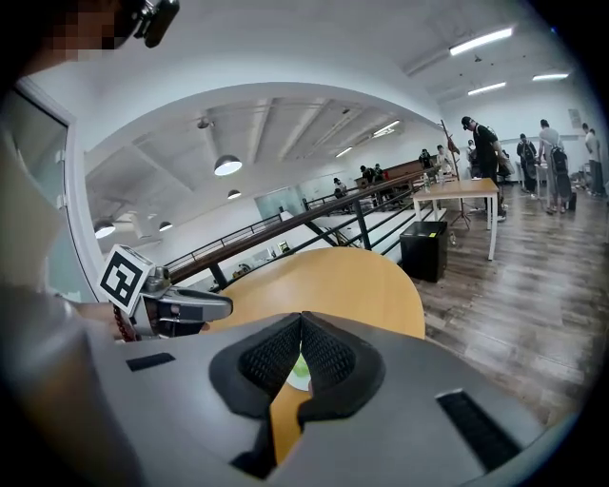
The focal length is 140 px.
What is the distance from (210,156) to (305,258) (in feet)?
16.283

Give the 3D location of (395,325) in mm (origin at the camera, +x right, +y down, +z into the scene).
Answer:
(223, 208, 285)

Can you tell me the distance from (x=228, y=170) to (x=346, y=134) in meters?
5.520

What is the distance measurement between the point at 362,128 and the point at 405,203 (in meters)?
3.962

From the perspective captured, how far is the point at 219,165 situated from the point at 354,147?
648.8cm

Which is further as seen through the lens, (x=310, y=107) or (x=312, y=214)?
(x=310, y=107)

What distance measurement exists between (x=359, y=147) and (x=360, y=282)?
7.697m

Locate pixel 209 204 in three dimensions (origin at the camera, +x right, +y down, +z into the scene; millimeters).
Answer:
(-3939, -1487, 5308)

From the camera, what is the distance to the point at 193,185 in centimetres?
485.5

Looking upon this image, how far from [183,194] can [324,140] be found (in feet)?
20.402

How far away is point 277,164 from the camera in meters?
6.164

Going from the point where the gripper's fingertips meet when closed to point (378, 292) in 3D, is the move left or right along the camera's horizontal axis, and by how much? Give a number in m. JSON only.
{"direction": "right", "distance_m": 0.243}

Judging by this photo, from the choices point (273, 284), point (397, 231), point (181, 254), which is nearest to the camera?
point (273, 284)

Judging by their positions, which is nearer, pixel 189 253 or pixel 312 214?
pixel 312 214

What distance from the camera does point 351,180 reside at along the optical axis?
6877 millimetres

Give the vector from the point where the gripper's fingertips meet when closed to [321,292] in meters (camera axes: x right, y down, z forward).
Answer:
(0.072, 0.144, 0.416)

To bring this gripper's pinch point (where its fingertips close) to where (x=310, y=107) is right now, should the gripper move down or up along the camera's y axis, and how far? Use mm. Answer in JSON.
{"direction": "up", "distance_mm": 3608}

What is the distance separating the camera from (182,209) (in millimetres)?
4827

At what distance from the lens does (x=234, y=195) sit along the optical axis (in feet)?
15.798

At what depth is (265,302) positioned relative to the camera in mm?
574

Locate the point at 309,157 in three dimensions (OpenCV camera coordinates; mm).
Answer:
(295, -4183, 6638)

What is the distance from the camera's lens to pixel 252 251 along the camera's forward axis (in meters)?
5.961

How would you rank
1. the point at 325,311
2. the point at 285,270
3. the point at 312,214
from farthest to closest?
the point at 312,214
the point at 285,270
the point at 325,311

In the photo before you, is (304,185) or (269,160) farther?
(304,185)

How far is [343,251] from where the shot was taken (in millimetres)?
777

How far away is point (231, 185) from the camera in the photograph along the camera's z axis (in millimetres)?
5547

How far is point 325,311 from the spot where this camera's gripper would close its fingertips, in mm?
369
